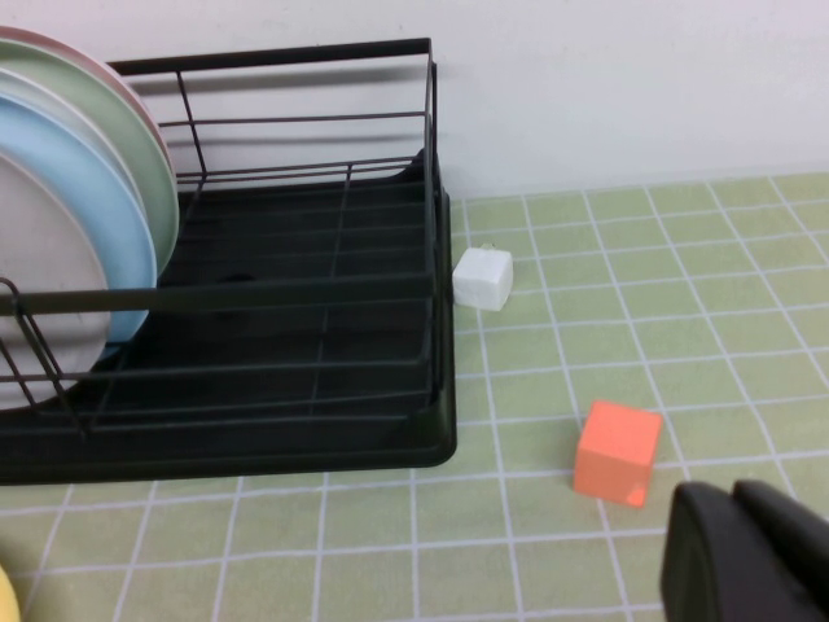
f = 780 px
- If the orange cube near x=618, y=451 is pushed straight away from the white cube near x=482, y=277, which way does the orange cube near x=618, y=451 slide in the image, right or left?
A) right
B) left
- A) right
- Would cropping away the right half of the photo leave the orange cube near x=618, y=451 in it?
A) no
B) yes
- A) no
